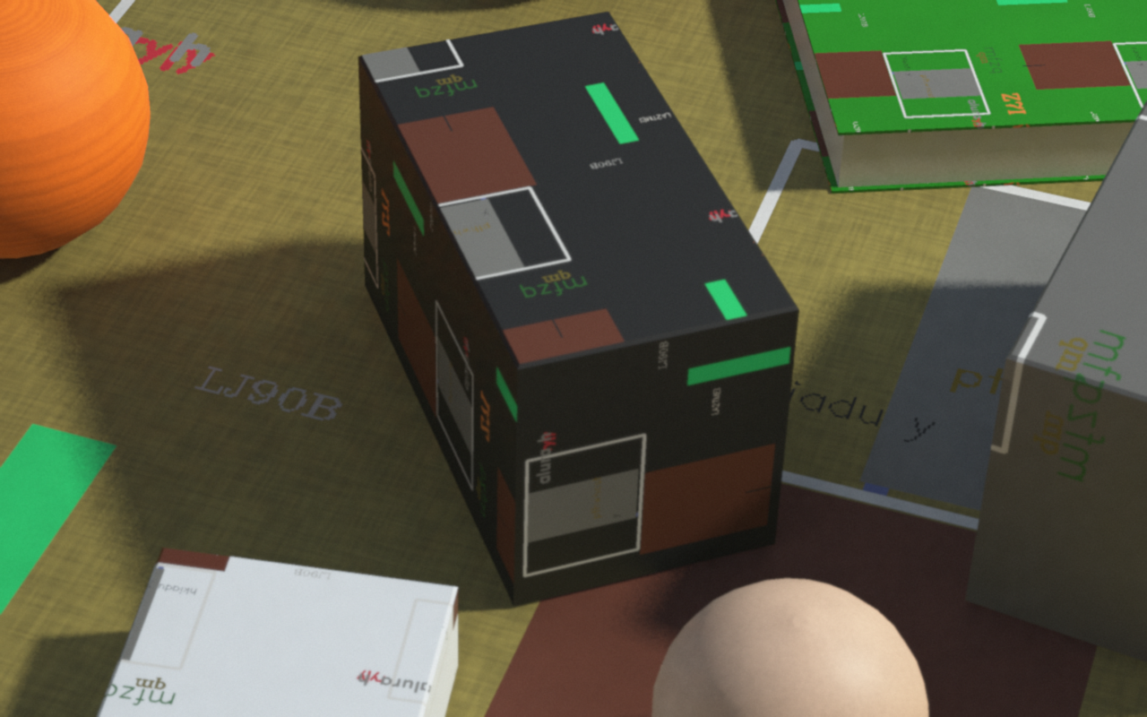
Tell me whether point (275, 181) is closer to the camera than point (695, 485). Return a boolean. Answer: False
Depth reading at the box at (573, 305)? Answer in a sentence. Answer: The depth is 59.9cm.
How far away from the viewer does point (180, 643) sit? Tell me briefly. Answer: Depth: 58.5cm.
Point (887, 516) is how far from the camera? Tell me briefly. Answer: Roughly 65.7cm from the viewpoint.
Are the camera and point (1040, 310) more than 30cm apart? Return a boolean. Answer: True
